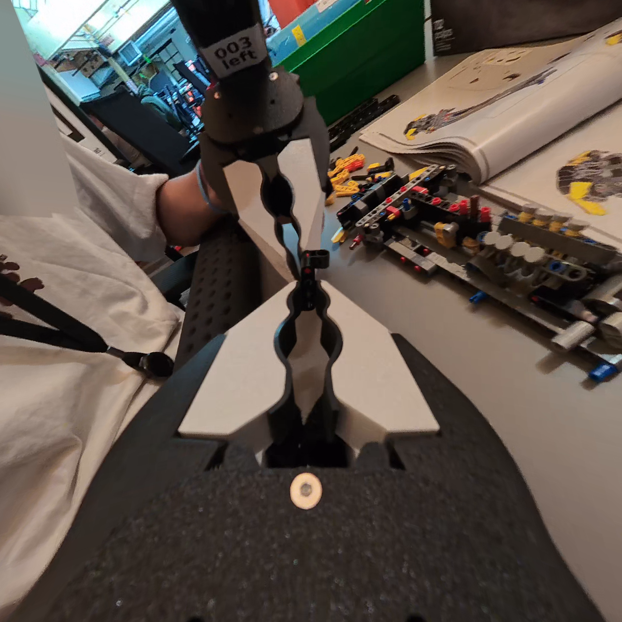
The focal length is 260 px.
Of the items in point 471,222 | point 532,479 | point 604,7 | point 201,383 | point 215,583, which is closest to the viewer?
point 215,583

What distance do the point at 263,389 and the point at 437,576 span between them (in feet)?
0.168

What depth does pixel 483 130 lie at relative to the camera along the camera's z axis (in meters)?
0.212

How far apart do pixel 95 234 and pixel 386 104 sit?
453 mm

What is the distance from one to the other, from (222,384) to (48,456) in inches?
9.39

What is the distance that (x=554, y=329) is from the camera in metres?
0.133

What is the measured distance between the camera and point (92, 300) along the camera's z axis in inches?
11.14

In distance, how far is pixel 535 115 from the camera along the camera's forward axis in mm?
199

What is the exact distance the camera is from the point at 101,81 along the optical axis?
476.2 centimetres

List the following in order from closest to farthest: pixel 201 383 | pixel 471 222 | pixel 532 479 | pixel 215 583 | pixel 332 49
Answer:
pixel 215 583, pixel 201 383, pixel 532 479, pixel 471 222, pixel 332 49

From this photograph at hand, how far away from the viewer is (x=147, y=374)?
0.890 feet

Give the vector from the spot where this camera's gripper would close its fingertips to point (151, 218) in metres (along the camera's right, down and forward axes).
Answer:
(-0.230, -0.118, 0.225)

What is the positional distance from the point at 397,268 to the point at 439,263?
3.6cm

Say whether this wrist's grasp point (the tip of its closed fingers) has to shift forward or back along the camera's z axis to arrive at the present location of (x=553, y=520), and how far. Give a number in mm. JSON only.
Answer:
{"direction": "back", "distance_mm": 48}

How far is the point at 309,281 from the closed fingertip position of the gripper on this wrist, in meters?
0.013

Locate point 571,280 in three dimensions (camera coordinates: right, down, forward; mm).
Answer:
(124, -14, 124)

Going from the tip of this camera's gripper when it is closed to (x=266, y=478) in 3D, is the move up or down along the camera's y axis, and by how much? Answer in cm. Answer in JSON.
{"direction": "down", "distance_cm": 4.8}

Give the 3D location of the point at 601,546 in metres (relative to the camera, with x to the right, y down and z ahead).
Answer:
(0.106, 0.086, 0.096)

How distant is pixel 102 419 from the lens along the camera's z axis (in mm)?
239

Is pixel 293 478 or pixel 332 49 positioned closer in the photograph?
pixel 293 478

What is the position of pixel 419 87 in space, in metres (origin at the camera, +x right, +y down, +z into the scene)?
(0.167, -0.346, 0.404)

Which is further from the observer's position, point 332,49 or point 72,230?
point 332,49

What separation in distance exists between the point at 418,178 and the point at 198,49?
7.25 inches

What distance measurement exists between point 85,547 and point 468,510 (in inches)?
2.68

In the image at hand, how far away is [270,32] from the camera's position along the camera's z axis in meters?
2.628

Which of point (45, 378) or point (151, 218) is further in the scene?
point (151, 218)

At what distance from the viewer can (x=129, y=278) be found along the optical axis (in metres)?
0.326
